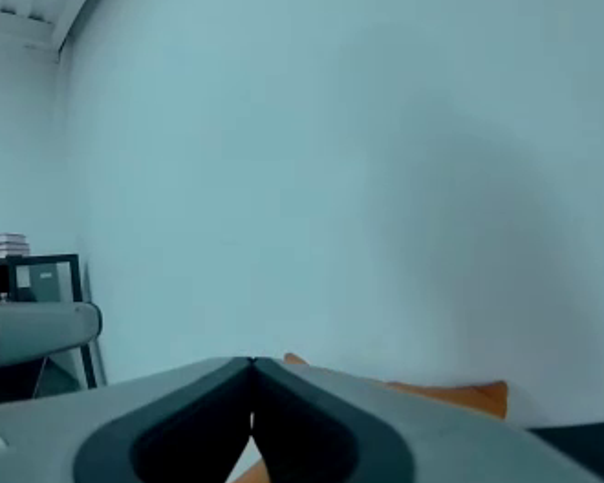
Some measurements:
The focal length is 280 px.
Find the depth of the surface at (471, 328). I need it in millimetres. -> 428
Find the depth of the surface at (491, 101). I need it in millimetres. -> 377
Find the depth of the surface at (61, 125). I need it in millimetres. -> 1408
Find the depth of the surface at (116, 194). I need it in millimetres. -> 985
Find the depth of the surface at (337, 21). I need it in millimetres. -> 477
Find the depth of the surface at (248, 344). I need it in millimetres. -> 668
